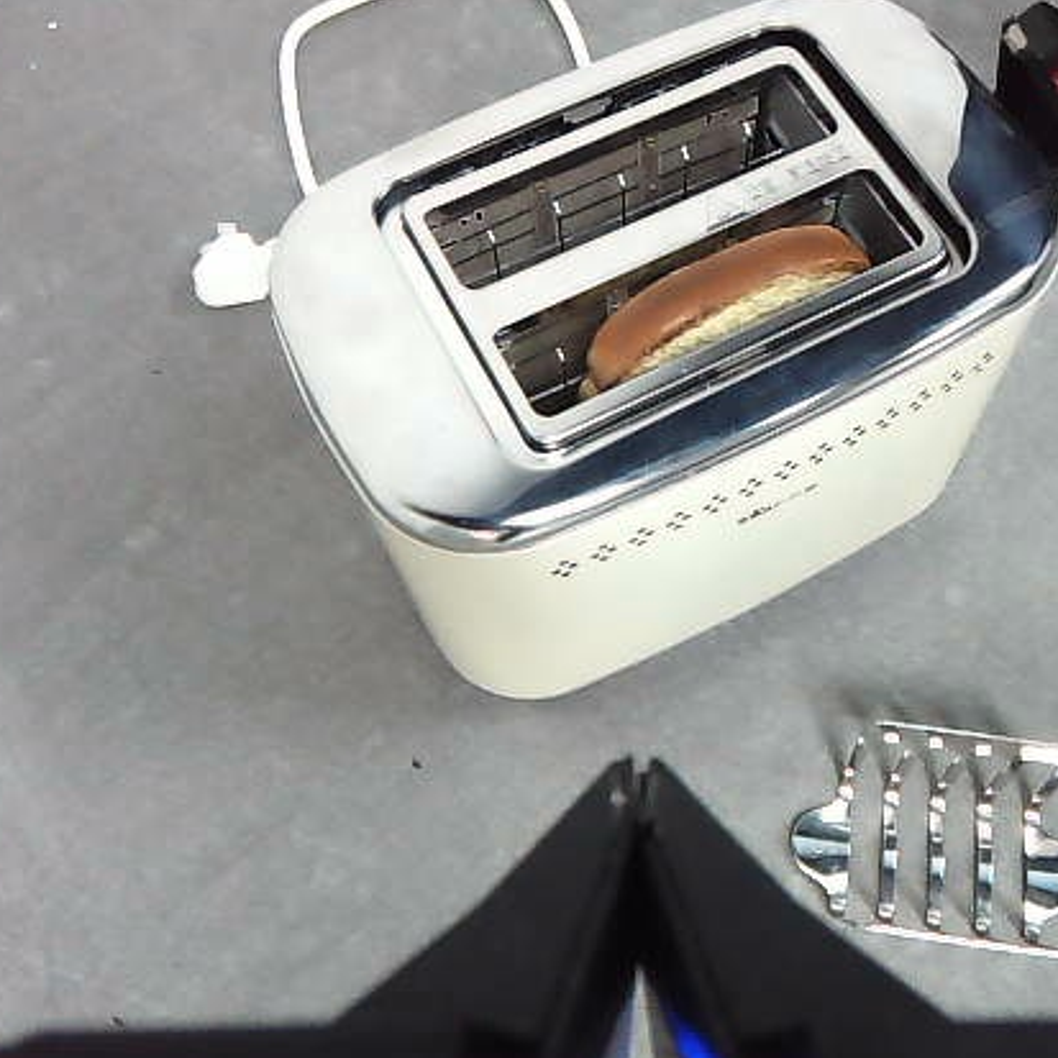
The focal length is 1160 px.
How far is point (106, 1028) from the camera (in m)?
0.454
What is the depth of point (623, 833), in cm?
10.9
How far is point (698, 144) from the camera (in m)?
0.423
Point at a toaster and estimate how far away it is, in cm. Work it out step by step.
Position in the image: (569, 534)
Edges: (354, 481), (1039, 155)
Size in pixels = sqrt((1039 - 354)**2 + (481 - 155)**2) = 759 px
Actual size ~ 24.8 cm
Distance = focal length * actual size / size in pixels = 1160 * 24.8 / 759 = 37.9 cm
